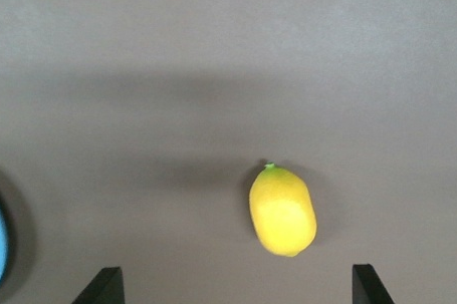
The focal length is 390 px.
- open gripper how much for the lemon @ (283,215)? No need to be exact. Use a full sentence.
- Side to side, the width of the lemon @ (283,215) is about 0.06 m.
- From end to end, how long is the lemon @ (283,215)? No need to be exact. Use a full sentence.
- The overall length of the lemon @ (283,215) works out to 0.09 m.
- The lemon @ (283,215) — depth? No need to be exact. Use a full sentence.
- The lemon @ (283,215) lies at roughly 0.35 m from the camera.
